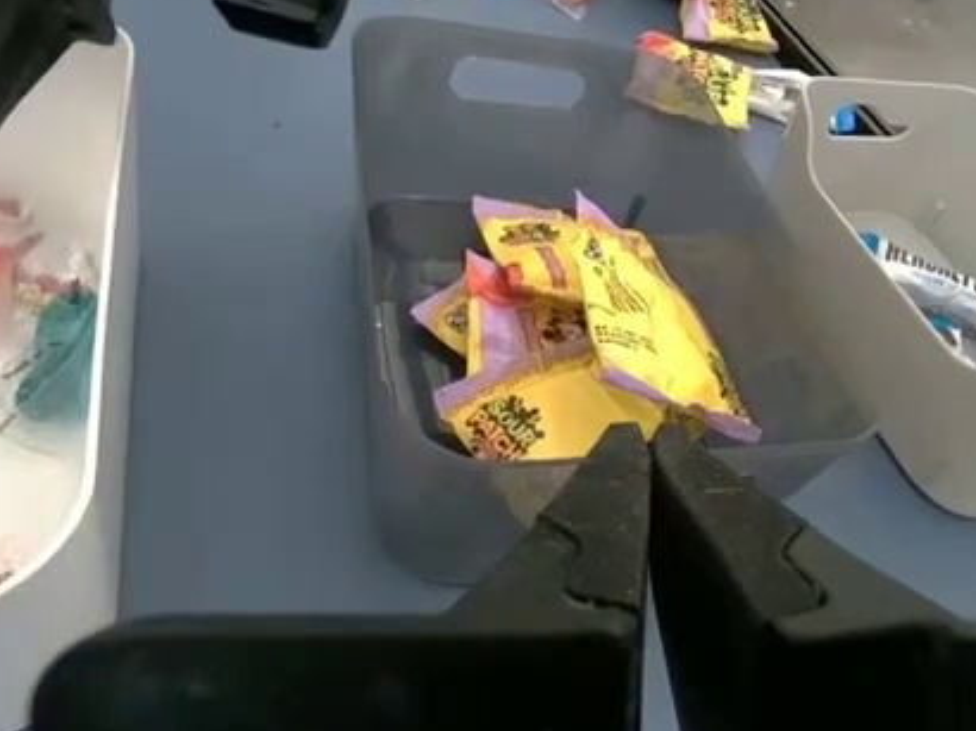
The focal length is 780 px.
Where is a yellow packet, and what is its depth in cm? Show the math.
Position in the image: (722, 15)
Edges: (680, 7), (764, 22)
Apparent span = √((764 - 680)² + (22 - 7)²) = 85 px
Physical span ≈ 6.1 cm
Distance from the camera = focal length × physical span / apparent span = 780 × 6.1 / 85 = 56.0 cm
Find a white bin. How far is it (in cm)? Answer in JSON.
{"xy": [965, 186], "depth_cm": 41.2}
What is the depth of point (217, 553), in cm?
21.5
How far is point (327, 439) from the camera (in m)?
0.249
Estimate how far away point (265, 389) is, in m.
0.255
